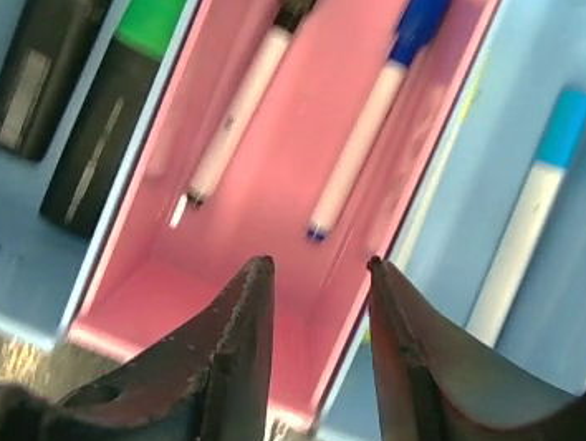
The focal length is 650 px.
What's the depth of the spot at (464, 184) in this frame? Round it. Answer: Approx. 25 centimeters.
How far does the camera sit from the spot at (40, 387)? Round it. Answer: Approx. 27 centimeters.
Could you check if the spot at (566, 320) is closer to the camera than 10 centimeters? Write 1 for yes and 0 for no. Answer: 0
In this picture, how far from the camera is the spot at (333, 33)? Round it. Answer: Approx. 24 centimeters.
